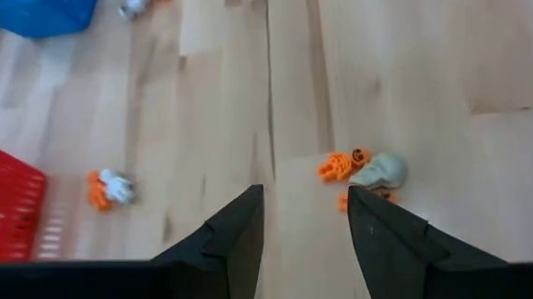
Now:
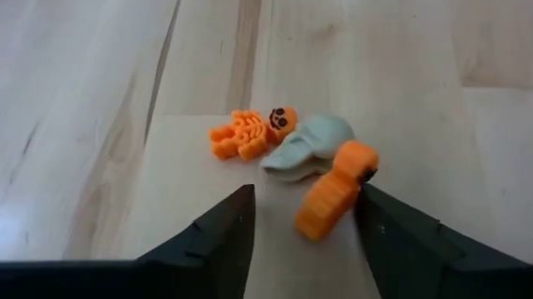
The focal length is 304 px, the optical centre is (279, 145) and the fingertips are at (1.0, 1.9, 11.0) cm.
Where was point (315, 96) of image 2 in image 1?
[375, 134]
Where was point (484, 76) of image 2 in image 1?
[486, 104]
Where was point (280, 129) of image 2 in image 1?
[359, 161]
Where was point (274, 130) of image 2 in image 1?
[356, 162]
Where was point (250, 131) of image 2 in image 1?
[341, 165]
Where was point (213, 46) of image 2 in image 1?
[302, 108]
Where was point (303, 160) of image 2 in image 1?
[376, 180]
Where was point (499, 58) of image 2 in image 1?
[495, 92]
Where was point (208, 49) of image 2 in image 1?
[299, 111]
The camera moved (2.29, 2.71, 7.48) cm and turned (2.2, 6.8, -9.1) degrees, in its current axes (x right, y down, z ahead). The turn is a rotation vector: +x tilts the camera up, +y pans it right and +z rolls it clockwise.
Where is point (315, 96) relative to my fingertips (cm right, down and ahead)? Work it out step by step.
Match in image 1: (375, 134)
Lens distortion: small
Corrected for the turn = (375, 134) rotated by (-2.2, -6.8, 9.1) degrees = (336, 158)
Disparity in y = 158 − 96 = 62 px
Pixels from centre = 158 − 145 = 13 px
Depth = (focal length × move down − pixels from centre × move ahead) ÷ disparity = (304 × 2.71 − 13 × 7.48) ÷ 62 = (823.84 − 97.24) ÷ 62 = 726.6 ÷ 62 = 11.7 cm
Right of the camera = (x − centre x) × depth ÷ focal length = (315 − 279) × 11.7 ÷ 304 = 1.4 cm
Down from the camera = (y − centre y) × depth ÷ focal length = (96 − 145) × 11.7 ÷ 304 = -1.9 cm
From the fingertips = (right, down, depth) − fingertips = (1.4, -1.9, 11.7) − (1.0, 1.9, 11.0) = (0.4, -3.8, 0.7) cm
Would closing now pinch that exact spot? no
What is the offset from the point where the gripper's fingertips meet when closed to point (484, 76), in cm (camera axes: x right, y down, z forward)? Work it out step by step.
Match in image 1: (486, 104)
Lens distortion: small
Corrected for the turn = (486, 104) rotated by (-2.2, -6.8, 9.1) degrees = (439, 146)
Disparity in y = 146 − 76 = 70 px
Pixels from centre = 146 − 145 = 1 px
Depth = (focal length × move down − pixels from centre × move ahead) ÷ disparity = (304 × 2.71 − 1 × 7.48) ÷ 70 = (823.84 − 7.48) ÷ 70 = 816.36 ÷ 70 = 11.7 cm
Right of the camera = (x − centre x) × depth ÷ focal length = (484 − 279) × 11.7 ÷ 304 = 7.9 cm
Down from the camera = (y − centre y) × depth ÷ focal length = (76 − 145) × 11.7 ÷ 304 = -2.7 cm
From the fingertips = (right, down, depth) − fingertips = (7.9, -2.7, 11.7) − (1.0, 1.9, 11.0) = (6.9, -4.6, 0.7) cm
Would closing now pinch that exact spot? no
